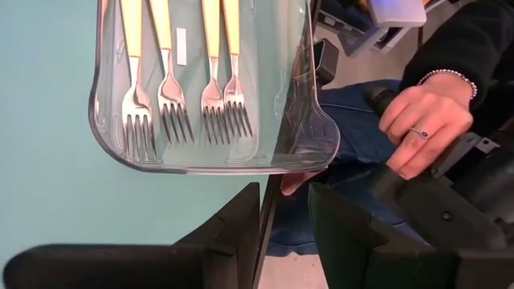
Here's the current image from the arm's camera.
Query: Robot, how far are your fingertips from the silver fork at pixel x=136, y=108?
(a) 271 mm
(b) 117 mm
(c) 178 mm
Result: (c) 178 mm
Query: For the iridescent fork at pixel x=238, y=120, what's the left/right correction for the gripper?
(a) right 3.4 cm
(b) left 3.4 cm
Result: (b) left 3.4 cm
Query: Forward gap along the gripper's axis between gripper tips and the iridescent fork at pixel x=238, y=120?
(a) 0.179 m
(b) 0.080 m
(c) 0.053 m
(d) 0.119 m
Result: (a) 0.179 m
